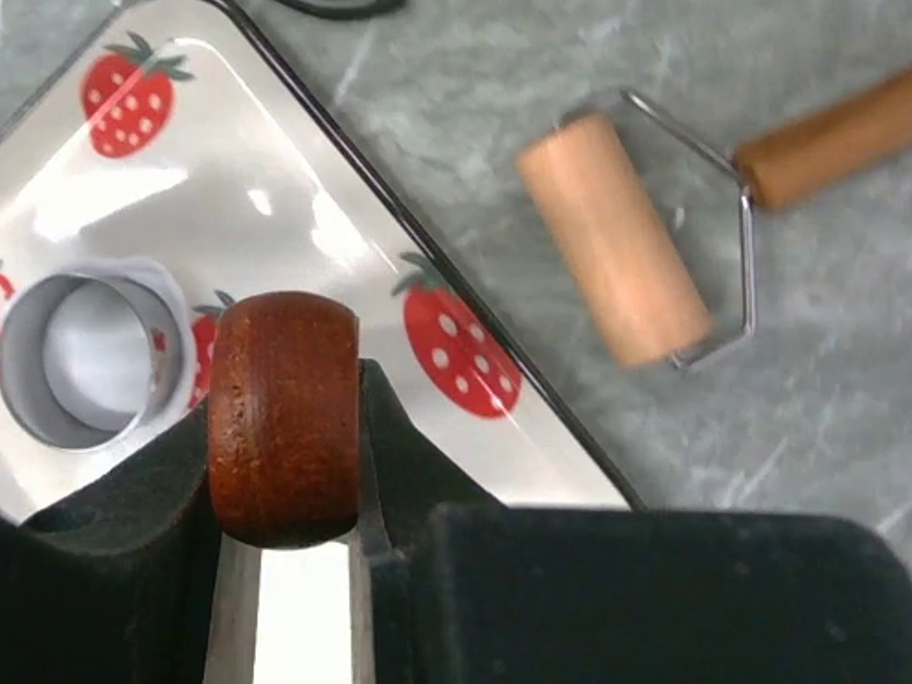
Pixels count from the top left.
relative to the strawberry plate at <173, 159>, is the wooden roller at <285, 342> down or up in the photo
Answer:
down
Which way, closer to the camera or farther from it, must the strawberry plate at <173, 159> be carried to arrive at the wooden roller?
Answer:
closer
is a 3.9 centimetres opening between the fingers too small for the wooden roller? Answer yes or no.
Answer:
no
